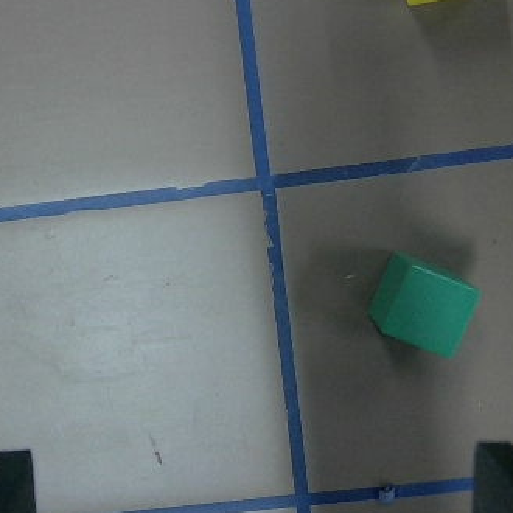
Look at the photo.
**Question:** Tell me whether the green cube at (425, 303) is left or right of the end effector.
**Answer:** Right

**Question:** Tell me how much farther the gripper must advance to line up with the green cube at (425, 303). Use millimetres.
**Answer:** About 300 millimetres

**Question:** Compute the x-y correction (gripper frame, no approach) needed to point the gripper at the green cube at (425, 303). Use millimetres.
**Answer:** 134 millimetres right and 41 millimetres down

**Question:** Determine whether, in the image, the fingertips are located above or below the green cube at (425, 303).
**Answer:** Below

